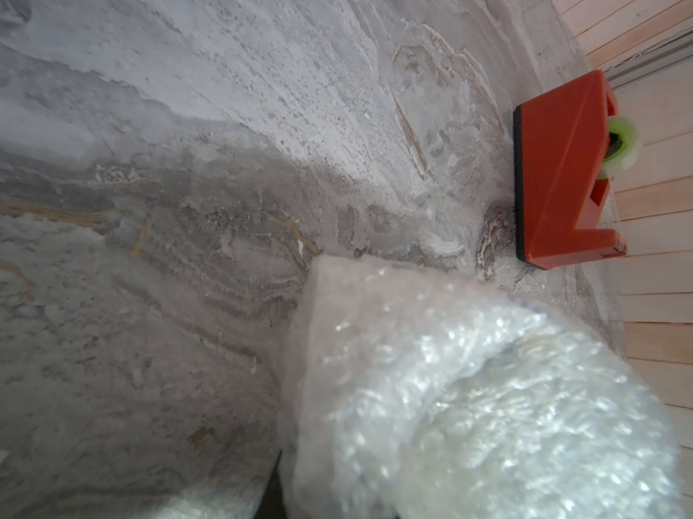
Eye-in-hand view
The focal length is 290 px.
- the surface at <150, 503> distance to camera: 9 centimetres
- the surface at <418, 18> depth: 21 centimetres
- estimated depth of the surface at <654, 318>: 56 centimetres
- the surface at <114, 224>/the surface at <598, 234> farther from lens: the surface at <598, 234>
